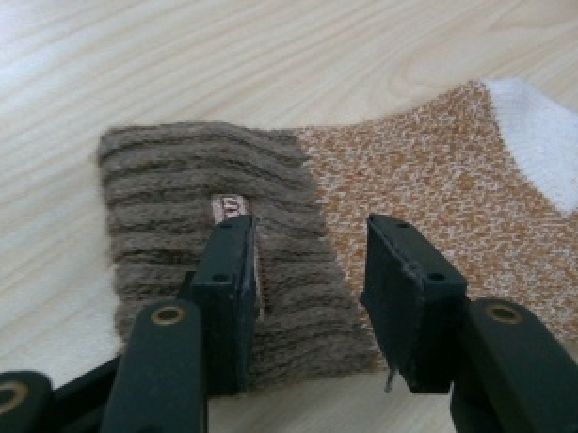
[request] Tell me if the surface at [533, 211] is beyond 41 centimetres from the camera. Return a boolean.
[reply] False
[request] Can you estimate how far the surface at [539, 356] is from the surface at [533, 211]? Reply in plain English.
[reply] The real-world distance between the surface at [533, 211] and the surface at [539, 356] is approximately 13.3 centimetres.
[request] Let me know the depth of the surface at [113, 232]. Reply in plain English.
[reply] Relative to the camera, the surface at [113, 232] sits at a depth of 14.0 centimetres.
[request] How far is the surface at [221, 42] from me, looking through this camera? Reply in plain English.
[reply] The surface at [221, 42] is at a depth of 19.4 centimetres.
[request] How far off is the surface at [113, 232] from the surface at [221, 42]? Reply in plain English.
[reply] The vector from the surface at [221, 42] to the surface at [113, 232] has a length of 10.8 centimetres.
[request] What's the z-distance of the surface at [249, 226] from the camera? Reply in plain English.
[reply] The surface at [249, 226] lies at roughly 9.8 centimetres from the camera.
